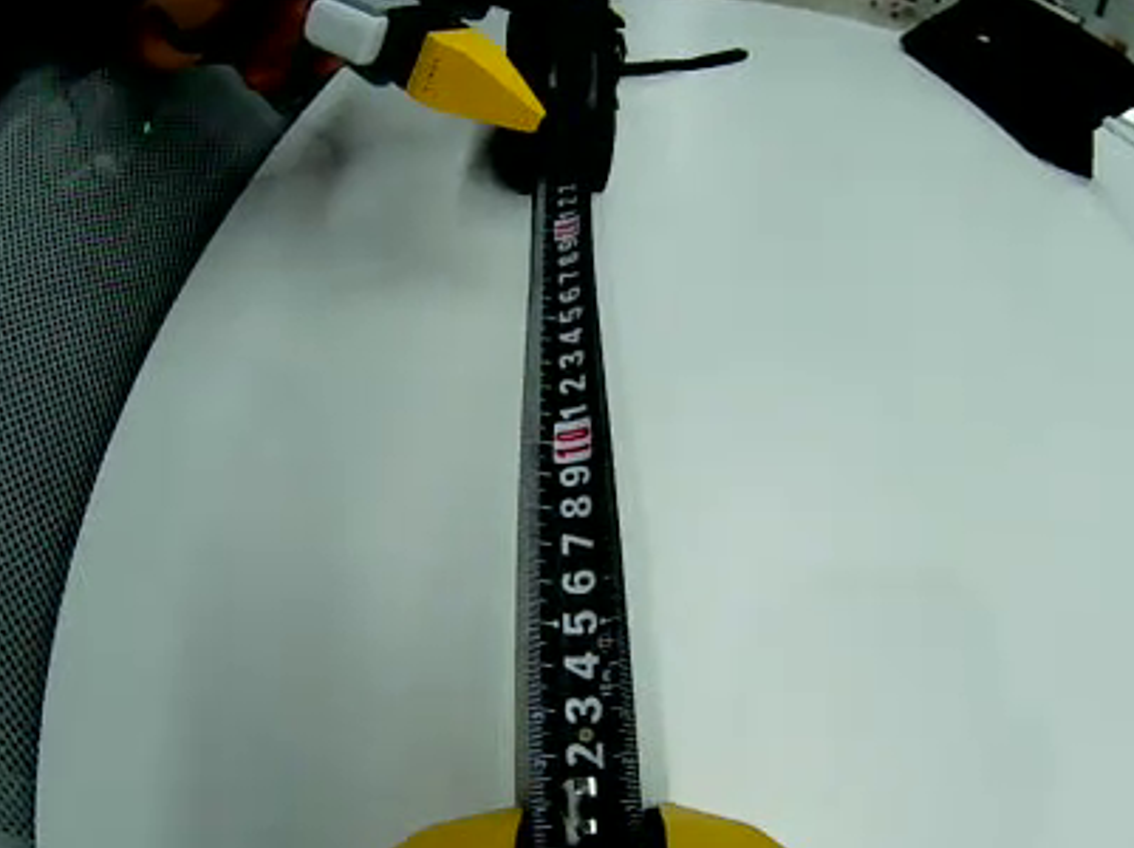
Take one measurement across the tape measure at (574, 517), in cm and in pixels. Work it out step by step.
Physical size: about 2.4 cm
Edges: (521, 519), (617, 517)
Size in pixels = sqrt((617 - 521)^2 + (519 - 517)^2) = 96 px
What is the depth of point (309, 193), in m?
0.24
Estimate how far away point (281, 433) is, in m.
0.17
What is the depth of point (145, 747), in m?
0.13
